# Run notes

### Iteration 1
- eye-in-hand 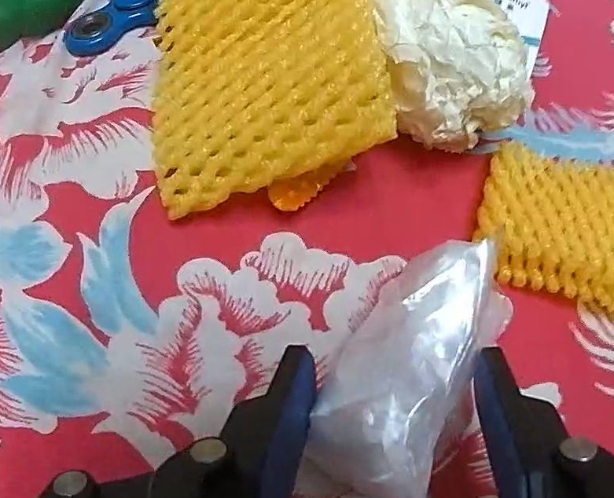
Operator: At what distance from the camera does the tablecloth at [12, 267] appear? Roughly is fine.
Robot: 6 in
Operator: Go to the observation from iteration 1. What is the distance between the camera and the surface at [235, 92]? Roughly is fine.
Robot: 6 in
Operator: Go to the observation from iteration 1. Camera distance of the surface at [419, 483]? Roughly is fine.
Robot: 4 in

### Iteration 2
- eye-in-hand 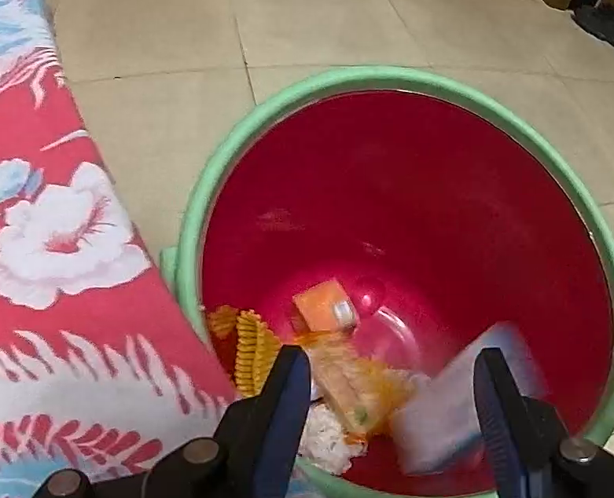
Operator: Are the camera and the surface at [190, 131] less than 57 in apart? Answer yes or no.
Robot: yes

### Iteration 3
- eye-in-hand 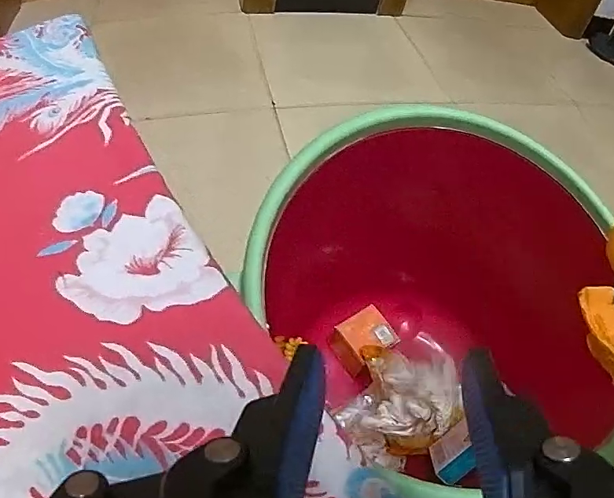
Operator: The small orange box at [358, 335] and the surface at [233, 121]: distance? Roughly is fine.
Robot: 30 in
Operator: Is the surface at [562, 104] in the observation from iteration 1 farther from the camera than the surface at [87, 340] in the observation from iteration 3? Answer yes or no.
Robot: yes
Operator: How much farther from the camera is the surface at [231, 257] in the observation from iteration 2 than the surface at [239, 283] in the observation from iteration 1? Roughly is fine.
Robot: 7 in

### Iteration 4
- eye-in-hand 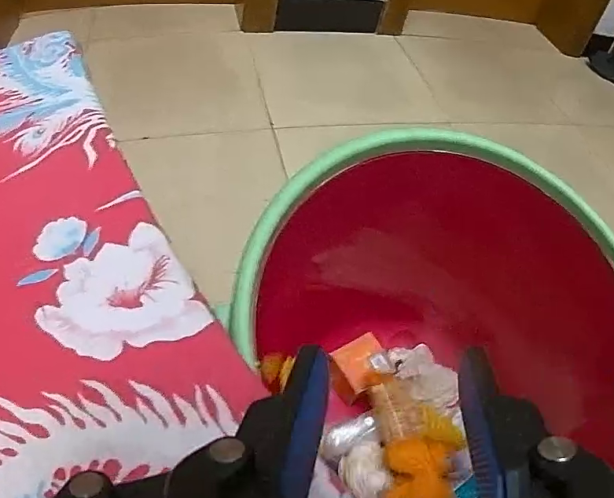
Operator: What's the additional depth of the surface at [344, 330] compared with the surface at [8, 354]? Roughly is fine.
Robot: 11 in
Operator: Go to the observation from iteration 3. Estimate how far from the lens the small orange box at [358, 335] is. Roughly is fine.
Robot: 17 in
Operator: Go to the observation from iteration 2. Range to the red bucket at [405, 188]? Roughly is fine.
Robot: 14 in
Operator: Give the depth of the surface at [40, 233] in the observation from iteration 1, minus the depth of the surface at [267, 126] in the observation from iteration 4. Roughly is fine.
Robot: -38 in
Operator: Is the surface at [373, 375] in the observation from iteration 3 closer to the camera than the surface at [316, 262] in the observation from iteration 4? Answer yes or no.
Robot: no
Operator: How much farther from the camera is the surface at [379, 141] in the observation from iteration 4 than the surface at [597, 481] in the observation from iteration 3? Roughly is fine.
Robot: 9 in
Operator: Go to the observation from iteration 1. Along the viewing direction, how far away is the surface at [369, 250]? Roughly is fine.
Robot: 6 in
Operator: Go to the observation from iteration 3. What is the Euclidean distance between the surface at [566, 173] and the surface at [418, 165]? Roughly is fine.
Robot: 4 in
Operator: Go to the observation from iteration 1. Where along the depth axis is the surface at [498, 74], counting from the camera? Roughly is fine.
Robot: 5 in
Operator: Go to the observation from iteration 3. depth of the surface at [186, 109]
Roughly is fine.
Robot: 42 in
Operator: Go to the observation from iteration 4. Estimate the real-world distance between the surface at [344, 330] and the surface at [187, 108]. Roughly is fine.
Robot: 34 in
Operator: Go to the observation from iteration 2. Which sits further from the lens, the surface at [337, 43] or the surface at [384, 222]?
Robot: the surface at [337, 43]
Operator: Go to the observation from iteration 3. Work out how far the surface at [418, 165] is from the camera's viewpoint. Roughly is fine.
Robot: 13 in
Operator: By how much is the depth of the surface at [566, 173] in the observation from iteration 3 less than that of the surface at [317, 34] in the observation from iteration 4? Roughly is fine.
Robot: 45 in
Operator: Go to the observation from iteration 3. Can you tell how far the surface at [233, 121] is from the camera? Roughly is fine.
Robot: 42 in
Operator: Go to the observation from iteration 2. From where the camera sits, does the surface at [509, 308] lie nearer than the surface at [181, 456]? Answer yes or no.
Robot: no
